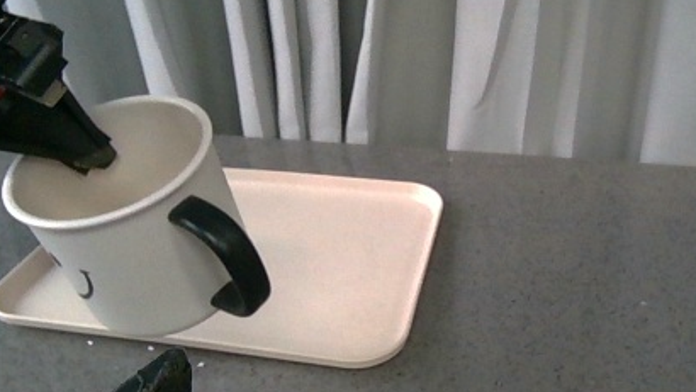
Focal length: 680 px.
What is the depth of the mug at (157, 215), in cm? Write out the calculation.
Real span ≈ 8.6 cm
Opposite edges: (52, 255), (228, 189)
Span in the image = √((228 − 52)² + (255 − 189)²) = 188 px
Depth = focal length × real span / span in the image = 680 × 8.6 / 188 = 31.1 cm
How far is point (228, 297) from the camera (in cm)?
35.1
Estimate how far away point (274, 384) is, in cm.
42.3
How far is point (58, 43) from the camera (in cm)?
29.7
